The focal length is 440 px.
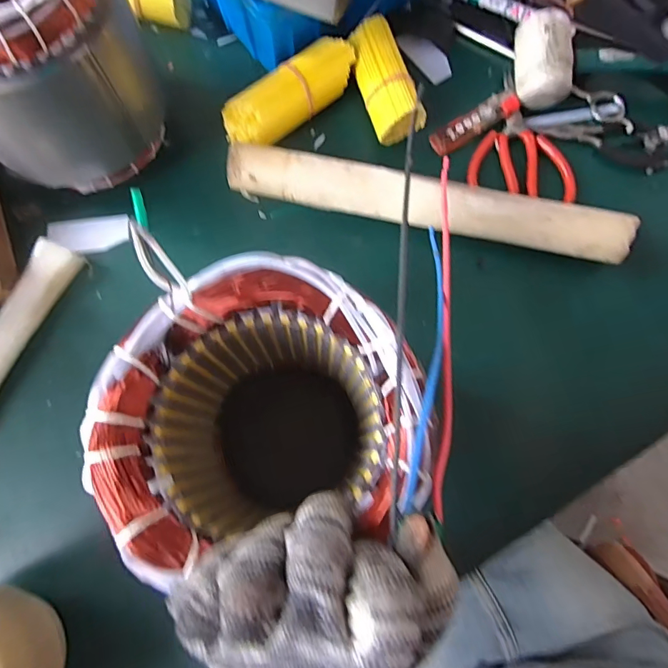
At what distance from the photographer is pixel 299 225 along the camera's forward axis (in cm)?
39.3

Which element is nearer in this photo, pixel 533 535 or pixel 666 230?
pixel 666 230

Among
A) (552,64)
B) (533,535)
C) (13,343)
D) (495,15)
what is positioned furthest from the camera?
(533,535)

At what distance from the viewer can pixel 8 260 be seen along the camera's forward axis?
1.239 feet

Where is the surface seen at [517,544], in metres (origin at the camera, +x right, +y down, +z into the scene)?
(0.204, 0.233, 0.496)

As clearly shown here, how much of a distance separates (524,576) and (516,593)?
0.066 ft

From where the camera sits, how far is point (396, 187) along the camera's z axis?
0.361 m

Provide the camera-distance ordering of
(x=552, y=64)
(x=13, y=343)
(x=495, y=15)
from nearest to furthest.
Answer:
(x=13, y=343)
(x=552, y=64)
(x=495, y=15)

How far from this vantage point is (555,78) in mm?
390

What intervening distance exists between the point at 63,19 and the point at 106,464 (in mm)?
287

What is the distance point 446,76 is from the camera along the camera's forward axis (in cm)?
44.0

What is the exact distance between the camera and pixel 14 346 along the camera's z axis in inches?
13.85

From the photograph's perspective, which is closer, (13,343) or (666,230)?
(13,343)

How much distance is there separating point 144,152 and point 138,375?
28.6cm

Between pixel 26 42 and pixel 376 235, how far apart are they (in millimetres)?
270

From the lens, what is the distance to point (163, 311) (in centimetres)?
19.3

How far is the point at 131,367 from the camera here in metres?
0.189

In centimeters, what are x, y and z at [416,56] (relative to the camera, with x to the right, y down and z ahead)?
(8.3, -28.1, 44.6)

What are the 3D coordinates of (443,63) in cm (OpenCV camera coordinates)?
(11.0, -27.2, 44.1)

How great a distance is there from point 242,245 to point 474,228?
20.0cm

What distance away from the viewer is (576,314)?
1.267 feet

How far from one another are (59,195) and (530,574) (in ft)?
1.953

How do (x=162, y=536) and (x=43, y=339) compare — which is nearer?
(x=162, y=536)
